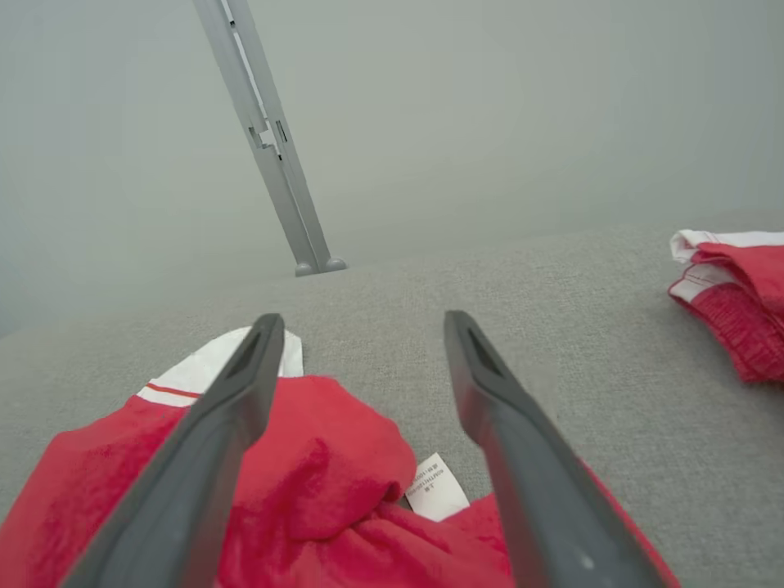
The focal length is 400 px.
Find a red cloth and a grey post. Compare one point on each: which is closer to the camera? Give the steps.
Red cloth: pixel (324, 531), depth ≈ 17.6 cm
Grey post: pixel (287, 172), depth ≈ 71.1 cm
Compare the depths: 17.6 < 71.1
Closer to the camera: red cloth
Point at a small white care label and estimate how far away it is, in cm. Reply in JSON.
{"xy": [436, 499], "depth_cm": 20.1}
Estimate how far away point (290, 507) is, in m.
0.180
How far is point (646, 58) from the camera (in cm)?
52.8
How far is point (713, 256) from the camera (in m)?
0.214
